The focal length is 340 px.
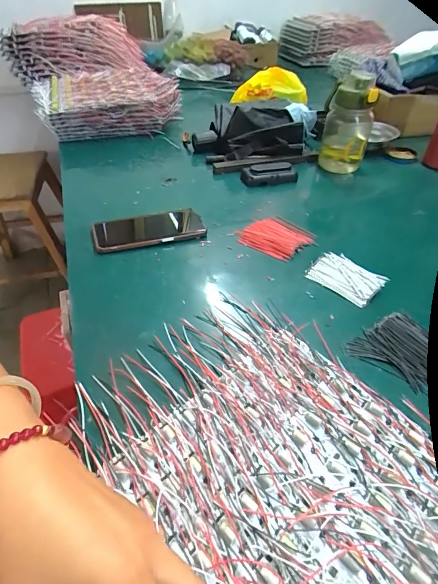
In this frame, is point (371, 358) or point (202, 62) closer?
point (371, 358)

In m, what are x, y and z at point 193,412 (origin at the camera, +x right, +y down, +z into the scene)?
(-0.023, 0.108, 0.308)

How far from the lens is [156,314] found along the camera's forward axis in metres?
0.402

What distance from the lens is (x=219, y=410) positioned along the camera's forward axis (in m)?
0.309

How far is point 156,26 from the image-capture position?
1.278m

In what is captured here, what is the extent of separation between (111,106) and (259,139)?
1.146ft

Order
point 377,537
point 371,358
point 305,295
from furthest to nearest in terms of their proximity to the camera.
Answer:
point 305,295, point 371,358, point 377,537

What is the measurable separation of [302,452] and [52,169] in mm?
1429

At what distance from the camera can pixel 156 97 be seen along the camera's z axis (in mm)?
794

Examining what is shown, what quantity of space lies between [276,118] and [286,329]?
509 millimetres

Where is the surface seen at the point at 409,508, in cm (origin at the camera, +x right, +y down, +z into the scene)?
(13.8, 15.8, 25.2)

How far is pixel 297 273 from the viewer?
1.519ft

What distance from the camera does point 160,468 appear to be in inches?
10.87

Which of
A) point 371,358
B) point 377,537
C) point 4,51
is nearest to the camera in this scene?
point 377,537

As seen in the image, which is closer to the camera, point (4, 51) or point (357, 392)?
point (357, 392)

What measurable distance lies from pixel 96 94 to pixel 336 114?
0.555 m

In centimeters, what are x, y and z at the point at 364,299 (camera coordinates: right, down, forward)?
(18.0, 0.9, 42.4)

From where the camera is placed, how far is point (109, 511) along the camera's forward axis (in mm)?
181

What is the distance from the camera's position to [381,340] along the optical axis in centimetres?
38.1

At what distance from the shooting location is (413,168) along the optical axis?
2.252 feet

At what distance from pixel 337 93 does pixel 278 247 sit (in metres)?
0.347

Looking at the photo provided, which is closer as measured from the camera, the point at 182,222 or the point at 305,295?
the point at 305,295

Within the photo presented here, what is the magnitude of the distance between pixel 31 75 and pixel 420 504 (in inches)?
51.92
